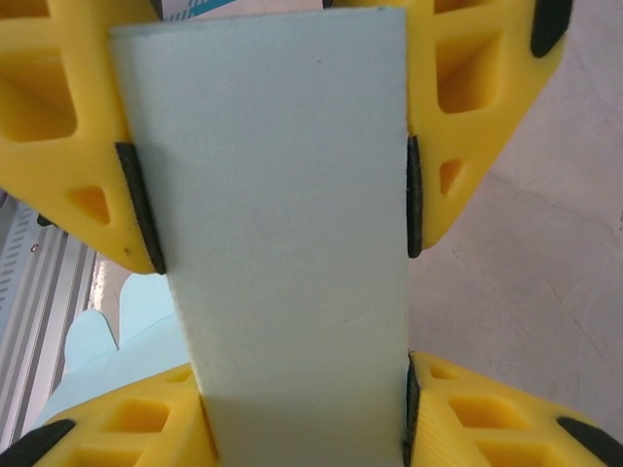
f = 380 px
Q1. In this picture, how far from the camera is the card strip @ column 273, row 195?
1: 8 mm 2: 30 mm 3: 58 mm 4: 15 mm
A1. 3

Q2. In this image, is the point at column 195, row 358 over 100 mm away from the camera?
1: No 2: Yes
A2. 1

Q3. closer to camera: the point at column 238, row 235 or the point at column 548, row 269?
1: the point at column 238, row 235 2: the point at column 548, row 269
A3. 1

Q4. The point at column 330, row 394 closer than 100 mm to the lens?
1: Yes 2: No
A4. 1

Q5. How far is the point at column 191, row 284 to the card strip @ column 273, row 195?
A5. 20 mm

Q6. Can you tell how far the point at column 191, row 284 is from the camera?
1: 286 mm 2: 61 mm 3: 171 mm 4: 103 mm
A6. 2

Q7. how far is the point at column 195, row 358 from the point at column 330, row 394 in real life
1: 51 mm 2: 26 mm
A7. 2

